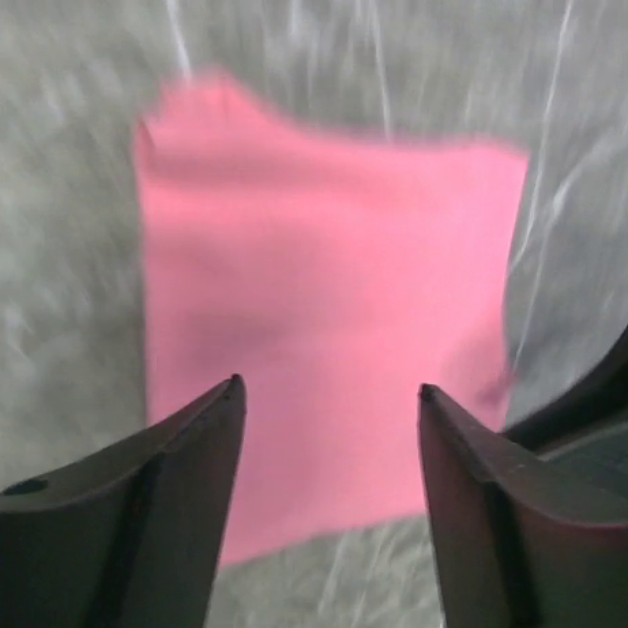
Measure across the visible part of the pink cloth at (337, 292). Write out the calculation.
Physical span ~ 21.8 cm
Endpoints: (329, 134), (349, 527)
Span in the image = sqrt((349 - 329)**2 + (527 - 134)**2) = 394 px
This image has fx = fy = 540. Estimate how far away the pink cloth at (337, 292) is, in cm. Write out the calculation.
Depth = focal length * physical span / span in the image = 540 * 21.8 / 394 = 29.9 cm
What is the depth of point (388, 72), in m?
0.29
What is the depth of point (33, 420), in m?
0.21
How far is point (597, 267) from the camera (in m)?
0.42
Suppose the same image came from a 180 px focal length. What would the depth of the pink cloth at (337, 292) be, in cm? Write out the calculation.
Depth = focal length * physical span / span in the image = 180 * 21.8 / 394 = 10.0 cm
